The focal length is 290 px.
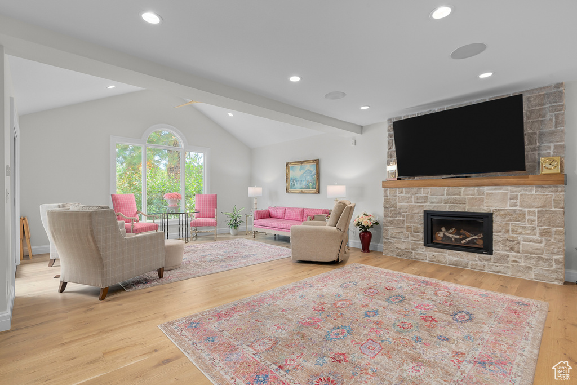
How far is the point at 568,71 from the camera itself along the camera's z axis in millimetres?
3277

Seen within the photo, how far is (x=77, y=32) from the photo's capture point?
2463mm

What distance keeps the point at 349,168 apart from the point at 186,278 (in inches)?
154

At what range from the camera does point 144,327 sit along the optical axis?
2.32 meters

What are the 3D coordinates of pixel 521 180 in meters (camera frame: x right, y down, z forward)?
(3.02, -0.15, 3.71)

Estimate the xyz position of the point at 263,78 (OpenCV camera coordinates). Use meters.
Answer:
(-0.31, -1.39, 3.48)

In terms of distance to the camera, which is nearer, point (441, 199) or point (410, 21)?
point (410, 21)

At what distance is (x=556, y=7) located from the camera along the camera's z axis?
212 cm

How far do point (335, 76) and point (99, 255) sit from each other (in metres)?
3.23

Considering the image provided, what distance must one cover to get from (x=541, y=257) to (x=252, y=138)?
21.6 feet

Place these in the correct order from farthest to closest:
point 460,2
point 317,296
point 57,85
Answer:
point 57,85 → point 317,296 → point 460,2

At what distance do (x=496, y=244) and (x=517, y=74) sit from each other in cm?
219

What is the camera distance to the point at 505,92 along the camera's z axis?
393cm

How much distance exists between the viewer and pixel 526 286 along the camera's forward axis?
134 inches

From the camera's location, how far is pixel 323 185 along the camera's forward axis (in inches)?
263

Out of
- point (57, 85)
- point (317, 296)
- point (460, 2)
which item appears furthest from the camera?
point (57, 85)

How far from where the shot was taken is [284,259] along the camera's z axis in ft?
15.5

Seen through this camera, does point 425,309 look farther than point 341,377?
Yes

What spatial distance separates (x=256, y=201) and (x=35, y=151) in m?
4.67

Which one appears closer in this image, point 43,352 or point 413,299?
point 43,352

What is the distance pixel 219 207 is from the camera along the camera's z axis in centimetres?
794

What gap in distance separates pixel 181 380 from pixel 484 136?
176 inches

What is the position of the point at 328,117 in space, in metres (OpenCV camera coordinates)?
(0.74, -1.37, 5.22)
